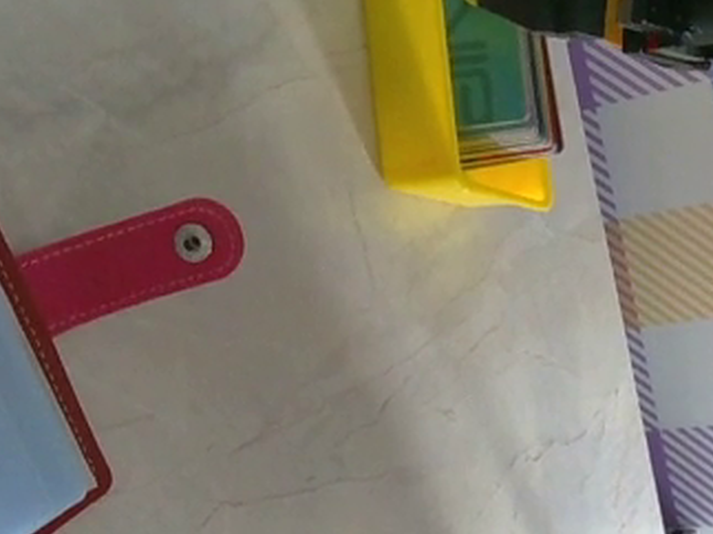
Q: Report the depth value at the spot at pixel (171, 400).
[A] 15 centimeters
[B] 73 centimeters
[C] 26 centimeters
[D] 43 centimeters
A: [C]
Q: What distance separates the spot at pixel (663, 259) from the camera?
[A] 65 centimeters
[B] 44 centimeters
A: [A]
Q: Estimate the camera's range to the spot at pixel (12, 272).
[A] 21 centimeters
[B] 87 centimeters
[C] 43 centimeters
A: [A]
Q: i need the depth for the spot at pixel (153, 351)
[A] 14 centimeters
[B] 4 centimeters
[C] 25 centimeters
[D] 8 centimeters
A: [C]
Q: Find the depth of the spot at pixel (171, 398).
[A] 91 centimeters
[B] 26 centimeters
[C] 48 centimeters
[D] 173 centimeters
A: [B]
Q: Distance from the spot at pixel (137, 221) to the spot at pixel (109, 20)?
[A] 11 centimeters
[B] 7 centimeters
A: [B]
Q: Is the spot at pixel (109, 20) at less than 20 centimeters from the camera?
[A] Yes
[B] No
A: [B]
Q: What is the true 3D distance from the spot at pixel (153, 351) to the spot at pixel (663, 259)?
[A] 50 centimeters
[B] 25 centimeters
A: [A]
